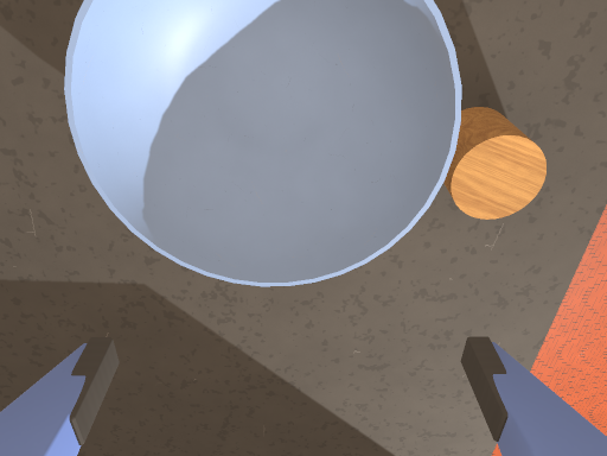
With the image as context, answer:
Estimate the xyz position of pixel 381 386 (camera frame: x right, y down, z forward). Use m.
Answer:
(0.075, 0.153, 0.430)

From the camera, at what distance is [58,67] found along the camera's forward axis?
0.888 feet

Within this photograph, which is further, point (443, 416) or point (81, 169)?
point (443, 416)

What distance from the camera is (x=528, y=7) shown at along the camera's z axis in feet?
0.83

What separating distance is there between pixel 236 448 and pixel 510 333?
1.019 ft

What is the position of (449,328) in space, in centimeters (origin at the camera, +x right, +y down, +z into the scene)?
(12.8, 8.7, 38.8)

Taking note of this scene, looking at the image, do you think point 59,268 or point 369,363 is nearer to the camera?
point 59,268

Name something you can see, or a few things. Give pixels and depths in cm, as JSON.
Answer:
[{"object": "cylinder", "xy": [493, 166], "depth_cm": 25.1}, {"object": "bowl", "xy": [264, 127], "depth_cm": 28.7}]

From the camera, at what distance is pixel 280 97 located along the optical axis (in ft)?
0.91

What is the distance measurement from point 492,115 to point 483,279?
145 millimetres

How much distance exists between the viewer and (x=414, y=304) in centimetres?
37.3

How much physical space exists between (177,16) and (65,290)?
0.24 meters

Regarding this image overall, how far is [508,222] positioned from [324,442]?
12.12 inches

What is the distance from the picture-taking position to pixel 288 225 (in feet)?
0.97

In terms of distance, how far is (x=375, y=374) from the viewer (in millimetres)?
421

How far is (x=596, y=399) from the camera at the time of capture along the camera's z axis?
147.5cm

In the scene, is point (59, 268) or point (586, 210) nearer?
point (586, 210)

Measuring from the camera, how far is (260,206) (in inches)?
11.80
